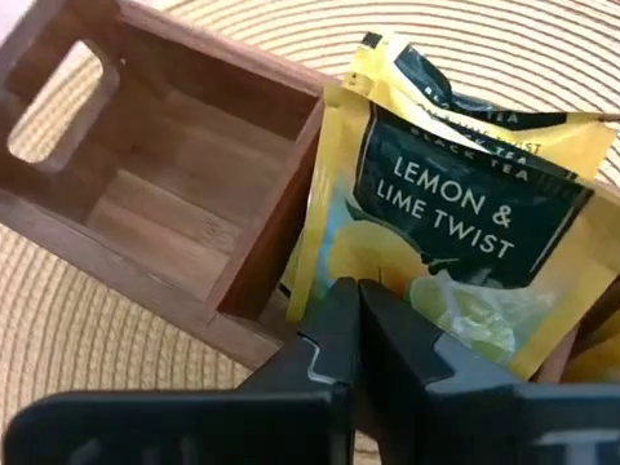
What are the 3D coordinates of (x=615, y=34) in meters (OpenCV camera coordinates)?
(0.138, -0.089, 0.182)

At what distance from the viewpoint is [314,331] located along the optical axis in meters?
0.075

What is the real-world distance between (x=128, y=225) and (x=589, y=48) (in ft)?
0.688

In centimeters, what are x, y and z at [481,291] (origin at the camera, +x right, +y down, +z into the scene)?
(3.9, 1.3, 9.4)

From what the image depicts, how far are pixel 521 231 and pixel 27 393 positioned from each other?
0.614ft

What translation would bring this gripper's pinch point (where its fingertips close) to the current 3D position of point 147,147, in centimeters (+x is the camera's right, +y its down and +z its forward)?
(-7.7, -5.0, 5.5)

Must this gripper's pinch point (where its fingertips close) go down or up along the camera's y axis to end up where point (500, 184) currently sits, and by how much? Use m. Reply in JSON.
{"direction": "up", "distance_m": 0.028}

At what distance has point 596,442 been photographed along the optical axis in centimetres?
3.5

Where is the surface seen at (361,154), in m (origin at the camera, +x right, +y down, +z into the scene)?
(0.012, -0.018, 0.097)

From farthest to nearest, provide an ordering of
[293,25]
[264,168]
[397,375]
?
[293,25] → [264,168] → [397,375]

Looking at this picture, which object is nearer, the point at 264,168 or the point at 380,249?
the point at 380,249

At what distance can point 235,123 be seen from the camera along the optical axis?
162 millimetres

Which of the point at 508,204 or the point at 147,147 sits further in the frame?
the point at 147,147

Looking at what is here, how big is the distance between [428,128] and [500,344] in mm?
52

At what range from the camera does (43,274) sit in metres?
0.178

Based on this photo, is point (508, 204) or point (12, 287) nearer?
point (508, 204)

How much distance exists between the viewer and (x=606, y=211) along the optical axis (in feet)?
0.268

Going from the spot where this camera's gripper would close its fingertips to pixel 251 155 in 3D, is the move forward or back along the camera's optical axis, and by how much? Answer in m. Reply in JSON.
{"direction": "forward", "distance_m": 0.049}

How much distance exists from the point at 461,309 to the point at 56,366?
15.9 cm

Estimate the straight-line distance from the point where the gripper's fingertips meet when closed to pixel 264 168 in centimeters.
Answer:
7.0

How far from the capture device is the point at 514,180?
8.5 centimetres

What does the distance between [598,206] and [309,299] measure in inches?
2.68

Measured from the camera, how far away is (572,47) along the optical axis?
0.183 metres

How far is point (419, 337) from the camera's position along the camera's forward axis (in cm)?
7.2

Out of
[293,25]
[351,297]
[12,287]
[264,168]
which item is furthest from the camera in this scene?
[293,25]

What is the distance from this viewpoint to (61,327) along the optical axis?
6.82 inches

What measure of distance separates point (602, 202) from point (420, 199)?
3.6 cm
